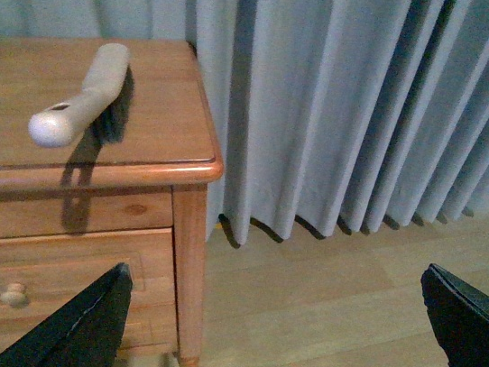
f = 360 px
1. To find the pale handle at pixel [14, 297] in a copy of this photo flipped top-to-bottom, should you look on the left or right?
left
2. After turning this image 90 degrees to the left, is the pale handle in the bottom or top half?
bottom
